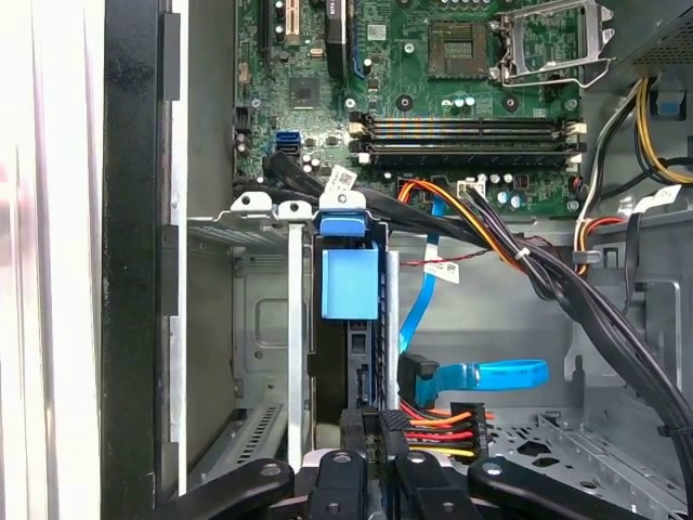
Question: Which object, the point at (334,367) or the motherboard at (433,98), has more distance to the camera?
Answer: motherboard at (433,98)

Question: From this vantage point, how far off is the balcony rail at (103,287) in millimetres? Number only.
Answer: no balcony rail visible

Question: Range to the point at (471,416) in millimetres? Number only.
Answer: 174

